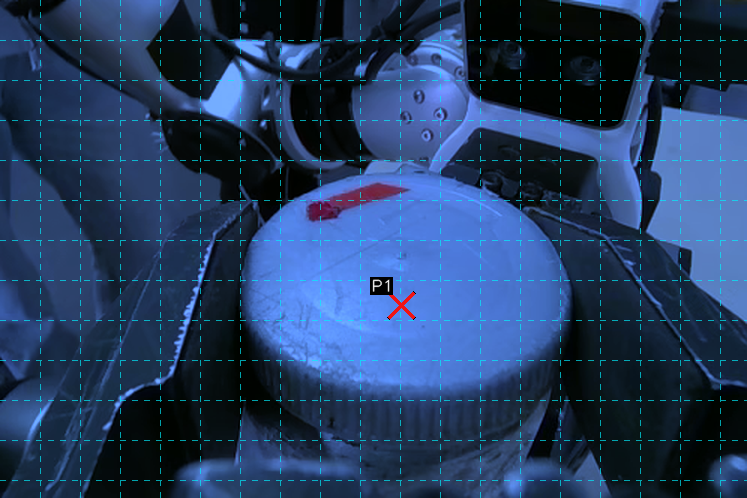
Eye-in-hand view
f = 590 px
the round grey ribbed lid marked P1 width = 4.3 centimetres
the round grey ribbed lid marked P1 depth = 7.5 centimetres
